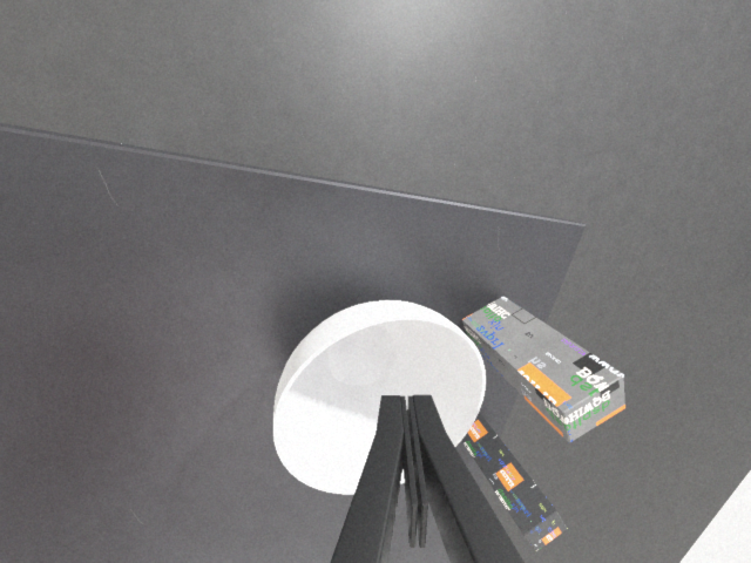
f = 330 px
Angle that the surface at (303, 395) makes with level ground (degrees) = 44
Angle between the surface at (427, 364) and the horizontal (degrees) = 42
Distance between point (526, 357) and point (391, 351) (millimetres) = 114
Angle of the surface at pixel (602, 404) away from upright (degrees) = 90
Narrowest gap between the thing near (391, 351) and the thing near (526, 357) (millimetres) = 23
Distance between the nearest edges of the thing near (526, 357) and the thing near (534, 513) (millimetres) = 102
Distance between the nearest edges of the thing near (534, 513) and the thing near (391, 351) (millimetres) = 88
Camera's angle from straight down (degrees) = 28
